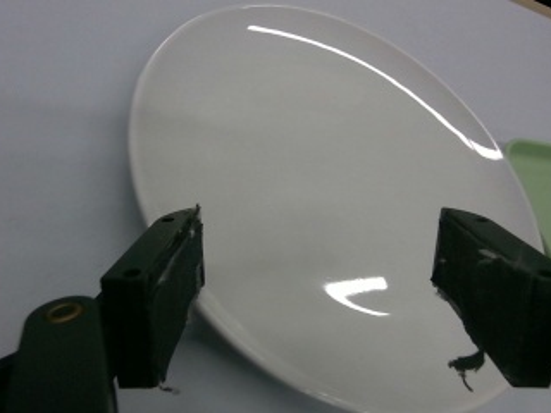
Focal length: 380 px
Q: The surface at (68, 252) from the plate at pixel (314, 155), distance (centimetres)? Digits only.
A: 11.2
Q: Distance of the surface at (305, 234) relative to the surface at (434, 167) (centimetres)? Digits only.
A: 10.6
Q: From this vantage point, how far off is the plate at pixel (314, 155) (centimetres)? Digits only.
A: 18.3
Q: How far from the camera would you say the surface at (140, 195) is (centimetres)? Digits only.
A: 13.9
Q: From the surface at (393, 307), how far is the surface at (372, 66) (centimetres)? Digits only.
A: 16.3
